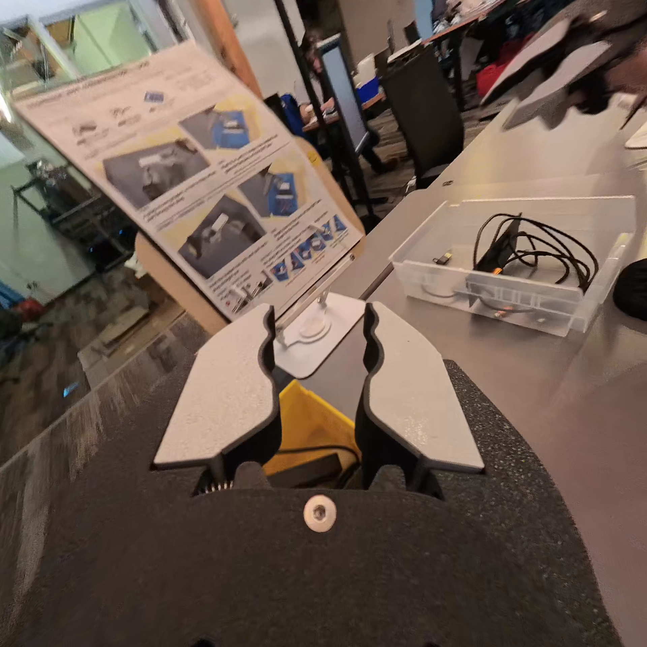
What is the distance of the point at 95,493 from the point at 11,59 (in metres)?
5.093

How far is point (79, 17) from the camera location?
3510 mm

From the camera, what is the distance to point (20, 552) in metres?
1.428

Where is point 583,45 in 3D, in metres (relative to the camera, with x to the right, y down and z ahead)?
(0.280, -0.300, 0.293)

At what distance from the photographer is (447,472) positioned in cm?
6.0

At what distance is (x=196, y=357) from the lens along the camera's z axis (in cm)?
9.1

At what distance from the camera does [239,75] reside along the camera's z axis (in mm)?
2382

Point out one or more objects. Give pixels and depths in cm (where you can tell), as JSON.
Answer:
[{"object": "upright black hub", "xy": [500, 245], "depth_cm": 48.6}, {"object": "instruction board", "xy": [210, 168], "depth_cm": 39.5}, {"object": "clear bin", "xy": [525, 299]}, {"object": "yellow bin", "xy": [308, 420], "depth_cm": 42.1}]

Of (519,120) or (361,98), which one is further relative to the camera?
(361,98)

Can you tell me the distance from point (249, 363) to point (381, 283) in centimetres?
58.0

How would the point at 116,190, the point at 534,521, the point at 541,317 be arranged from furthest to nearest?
1. the point at 541,317
2. the point at 116,190
3. the point at 534,521

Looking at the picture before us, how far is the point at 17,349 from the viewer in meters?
4.202

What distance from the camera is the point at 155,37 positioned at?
2.937 meters

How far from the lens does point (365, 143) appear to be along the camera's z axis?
1.030 meters

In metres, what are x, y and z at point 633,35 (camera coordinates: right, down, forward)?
(0.286, -0.265, 0.250)

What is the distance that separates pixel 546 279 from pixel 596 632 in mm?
557

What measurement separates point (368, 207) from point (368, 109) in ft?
5.081

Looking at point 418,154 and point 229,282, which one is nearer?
point 229,282
